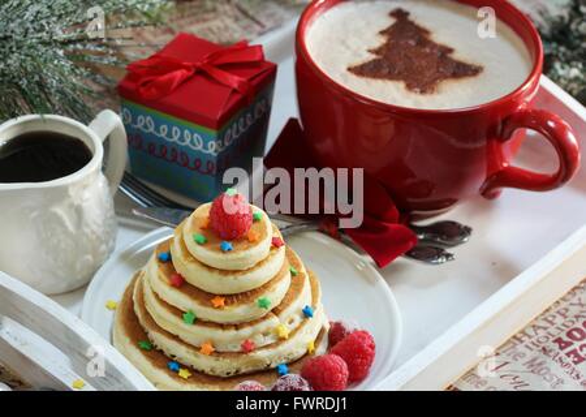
the red ribbon near column 181, row 71 distance to camera:
74 centimeters.
the metal fork camera depth:
73 centimeters.
the blue patterned gift box near column 197, row 125 depth estimate:
73 centimeters.
dist the blue patterned gift box near column 197, row 125 to the metal fork near column 300, row 224:
7 centimeters.
measured depth of the pancake near column 160, row 361:
66 centimeters.
